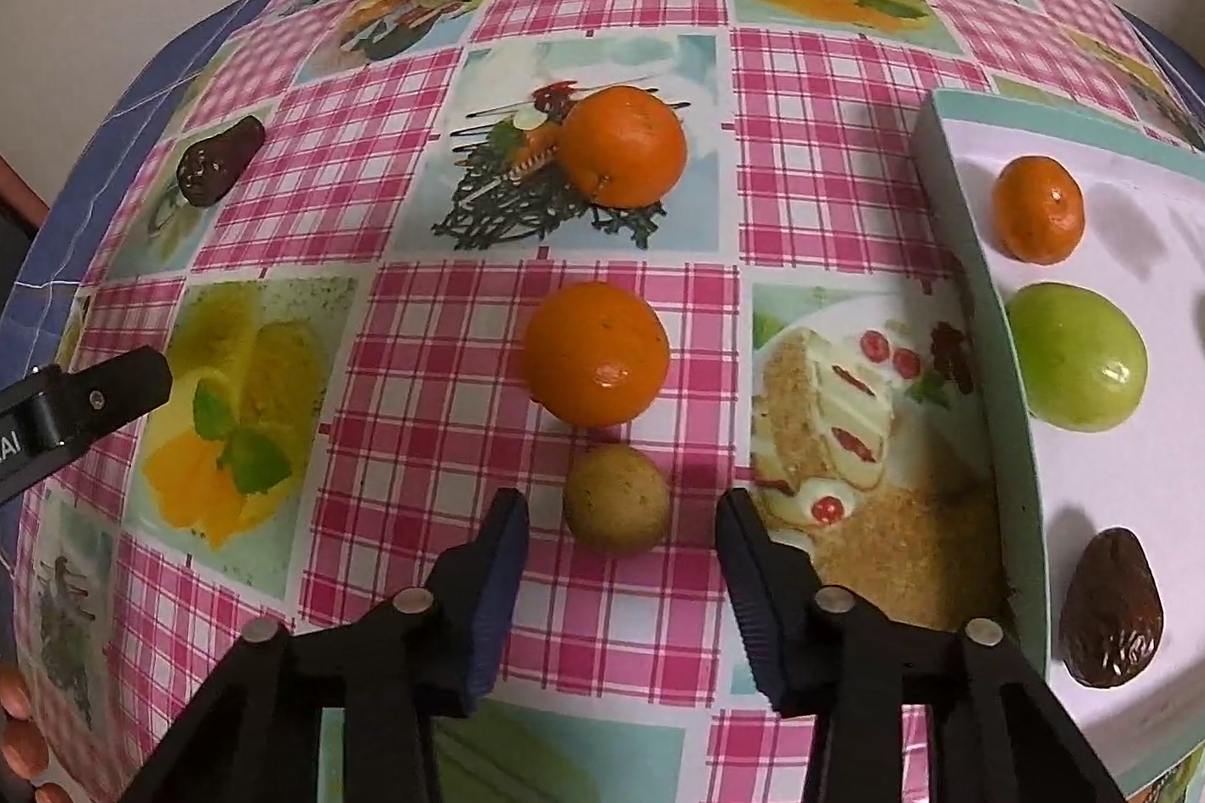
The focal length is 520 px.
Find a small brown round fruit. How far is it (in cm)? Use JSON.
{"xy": [616, 496], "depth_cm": 11.2}
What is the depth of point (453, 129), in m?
0.20
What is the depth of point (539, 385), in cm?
12.4
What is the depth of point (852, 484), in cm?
12.7
